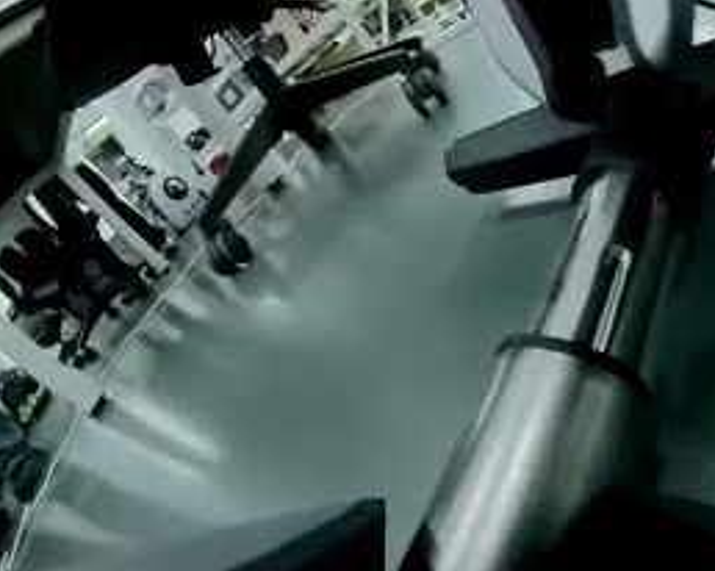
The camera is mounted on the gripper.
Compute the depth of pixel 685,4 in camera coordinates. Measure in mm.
That's 95 mm.

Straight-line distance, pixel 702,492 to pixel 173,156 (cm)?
Just about 344.1 cm.

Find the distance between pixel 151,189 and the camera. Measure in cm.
Pixel 151,189 sits about 282.0 cm away.

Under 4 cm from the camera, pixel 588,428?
No.

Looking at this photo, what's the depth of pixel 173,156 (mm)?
The camera is 3047 mm from pixel 173,156.

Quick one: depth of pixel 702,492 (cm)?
It's roughly 8.2 cm from the lens.

